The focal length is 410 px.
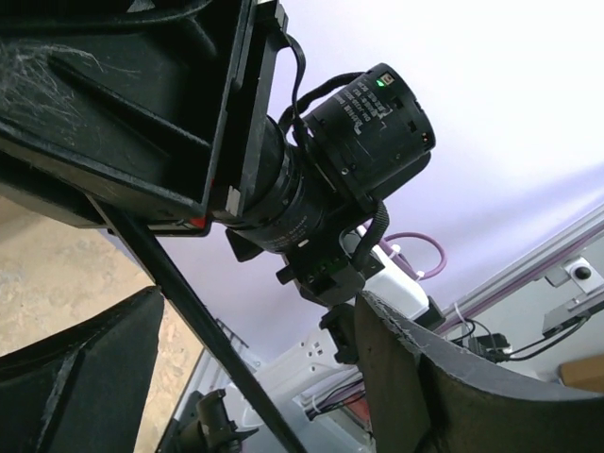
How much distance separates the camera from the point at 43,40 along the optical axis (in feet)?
0.299

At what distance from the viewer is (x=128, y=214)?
0.415ft

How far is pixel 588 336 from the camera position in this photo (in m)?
2.567

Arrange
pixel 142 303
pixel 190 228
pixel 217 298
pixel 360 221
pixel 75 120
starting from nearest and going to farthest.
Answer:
1. pixel 75 120
2. pixel 142 303
3. pixel 190 228
4. pixel 360 221
5. pixel 217 298

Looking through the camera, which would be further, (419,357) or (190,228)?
(190,228)

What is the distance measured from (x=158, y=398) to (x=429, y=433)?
69.6 centimetres

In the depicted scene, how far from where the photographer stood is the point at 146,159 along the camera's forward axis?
114 mm

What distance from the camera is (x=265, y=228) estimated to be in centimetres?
22.8

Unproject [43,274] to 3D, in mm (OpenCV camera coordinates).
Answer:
(-433, 80, 651)

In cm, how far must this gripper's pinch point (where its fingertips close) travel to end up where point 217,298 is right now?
76.6

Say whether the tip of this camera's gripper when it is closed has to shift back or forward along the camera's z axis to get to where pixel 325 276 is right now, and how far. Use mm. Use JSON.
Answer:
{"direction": "forward", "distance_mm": 112}

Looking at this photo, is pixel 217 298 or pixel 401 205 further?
pixel 217 298

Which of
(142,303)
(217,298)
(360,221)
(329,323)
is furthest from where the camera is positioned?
(217,298)

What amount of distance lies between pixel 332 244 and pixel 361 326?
0.119 meters

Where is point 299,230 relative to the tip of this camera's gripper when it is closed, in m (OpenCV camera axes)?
(0.014, -0.023, 0.089)

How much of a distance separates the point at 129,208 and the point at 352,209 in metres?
0.150

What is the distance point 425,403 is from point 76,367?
0.071 meters

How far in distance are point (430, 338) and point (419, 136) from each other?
16.4 cm

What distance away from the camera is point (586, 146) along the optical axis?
2.236 feet

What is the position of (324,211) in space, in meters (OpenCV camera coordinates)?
(0.013, -0.009, 0.243)

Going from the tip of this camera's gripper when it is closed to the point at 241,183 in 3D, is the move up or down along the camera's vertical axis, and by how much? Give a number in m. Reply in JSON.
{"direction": "up", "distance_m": 0.040}

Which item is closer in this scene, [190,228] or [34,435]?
[34,435]

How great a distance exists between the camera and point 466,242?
0.769 metres

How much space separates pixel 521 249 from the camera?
0.764 meters

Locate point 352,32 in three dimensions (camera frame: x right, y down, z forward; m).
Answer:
(0.079, -0.308, 0.648)

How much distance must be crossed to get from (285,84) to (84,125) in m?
0.640

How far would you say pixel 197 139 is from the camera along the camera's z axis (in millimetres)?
123
